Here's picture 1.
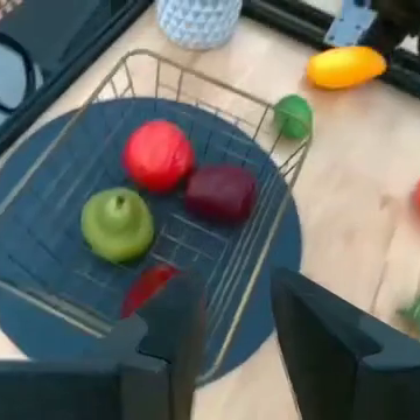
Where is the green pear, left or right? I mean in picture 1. left
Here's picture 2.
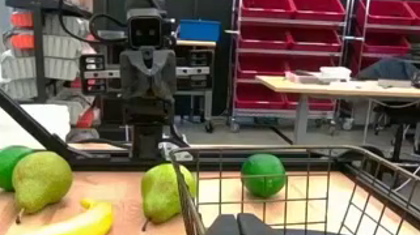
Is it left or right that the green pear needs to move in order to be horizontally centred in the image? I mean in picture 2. right
